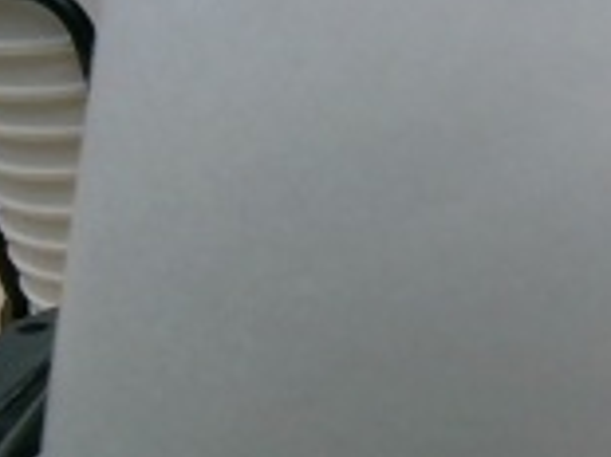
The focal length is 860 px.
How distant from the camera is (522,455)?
5.0cm

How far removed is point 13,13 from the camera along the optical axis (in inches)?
9.36

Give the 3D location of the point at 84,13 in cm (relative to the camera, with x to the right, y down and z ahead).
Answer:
(-5.4, -5.4, 23.1)

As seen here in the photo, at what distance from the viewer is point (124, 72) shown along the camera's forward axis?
0.219 ft

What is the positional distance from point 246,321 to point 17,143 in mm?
216

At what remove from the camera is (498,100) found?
0.051 m

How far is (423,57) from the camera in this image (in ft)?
0.174

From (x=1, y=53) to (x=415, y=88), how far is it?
8.30 inches

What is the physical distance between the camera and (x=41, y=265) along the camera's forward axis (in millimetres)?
280

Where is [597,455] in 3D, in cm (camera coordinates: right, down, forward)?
(1.7, 1.4, 4.9)

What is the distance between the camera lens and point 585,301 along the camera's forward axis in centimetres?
4.9

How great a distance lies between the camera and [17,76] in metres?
0.246

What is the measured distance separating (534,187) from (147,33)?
0.102ft

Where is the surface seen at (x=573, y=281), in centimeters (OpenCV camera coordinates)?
(1.6, 0.3, 4.9)

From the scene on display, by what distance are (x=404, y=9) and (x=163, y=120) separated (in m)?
0.020

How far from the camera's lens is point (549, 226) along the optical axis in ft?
0.164
